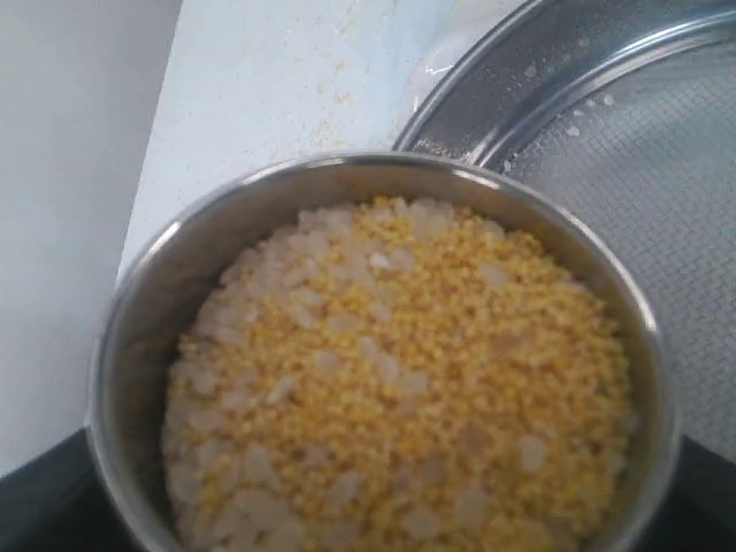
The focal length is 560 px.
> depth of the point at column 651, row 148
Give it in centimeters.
It's roughly 20.1 cm from the lens.
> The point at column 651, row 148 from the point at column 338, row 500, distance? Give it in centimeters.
About 18.3 cm.
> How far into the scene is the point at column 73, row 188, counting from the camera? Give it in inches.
It's about 19.3 in away.
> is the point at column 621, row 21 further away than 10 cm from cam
yes
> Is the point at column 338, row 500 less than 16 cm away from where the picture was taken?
yes
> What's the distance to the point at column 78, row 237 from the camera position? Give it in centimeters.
The camera is 48.9 cm from the point at column 78, row 237.
